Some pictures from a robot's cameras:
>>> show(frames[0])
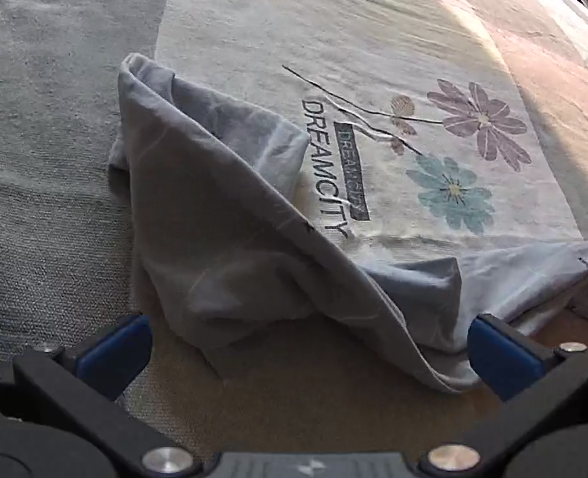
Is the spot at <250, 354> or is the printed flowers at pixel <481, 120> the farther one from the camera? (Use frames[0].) the printed flowers at pixel <481, 120>
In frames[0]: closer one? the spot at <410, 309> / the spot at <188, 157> the spot at <188, 157>
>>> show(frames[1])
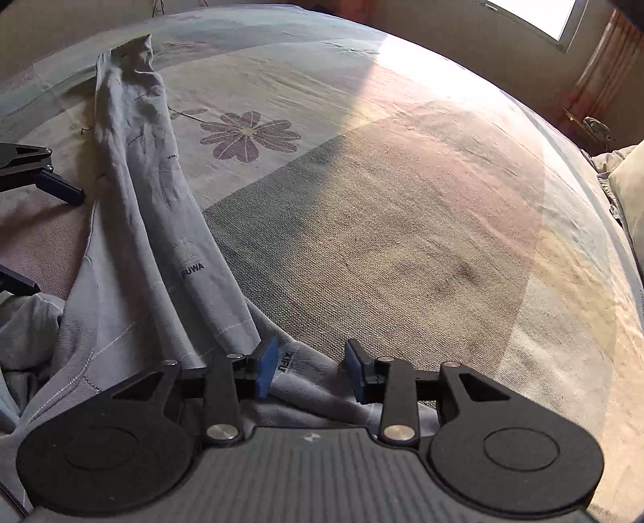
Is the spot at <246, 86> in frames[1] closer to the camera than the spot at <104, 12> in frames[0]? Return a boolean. false
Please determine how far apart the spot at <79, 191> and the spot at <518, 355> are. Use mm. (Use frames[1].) 375 millimetres
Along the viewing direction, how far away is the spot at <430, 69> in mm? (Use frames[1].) 602 millimetres
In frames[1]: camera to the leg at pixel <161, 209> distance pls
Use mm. 182 millimetres
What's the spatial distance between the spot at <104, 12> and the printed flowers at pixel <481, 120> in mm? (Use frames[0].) 304 millimetres
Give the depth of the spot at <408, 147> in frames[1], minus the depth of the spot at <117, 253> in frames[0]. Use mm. 106 millimetres
